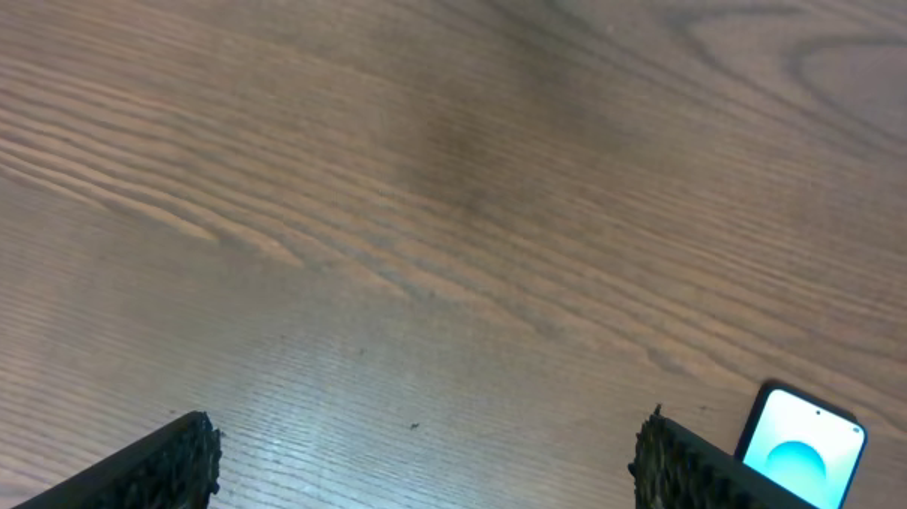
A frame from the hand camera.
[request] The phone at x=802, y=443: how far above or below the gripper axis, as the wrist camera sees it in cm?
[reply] Down 17.5 cm
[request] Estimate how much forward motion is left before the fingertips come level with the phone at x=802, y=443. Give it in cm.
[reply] ~16.9 cm
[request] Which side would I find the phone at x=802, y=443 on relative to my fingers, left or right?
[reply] Right
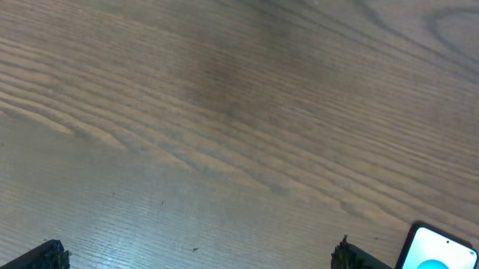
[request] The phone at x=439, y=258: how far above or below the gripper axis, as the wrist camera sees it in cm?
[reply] Down 17.4 cm
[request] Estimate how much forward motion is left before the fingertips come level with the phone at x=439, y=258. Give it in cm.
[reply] ~17.1 cm
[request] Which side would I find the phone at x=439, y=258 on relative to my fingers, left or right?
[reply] Right
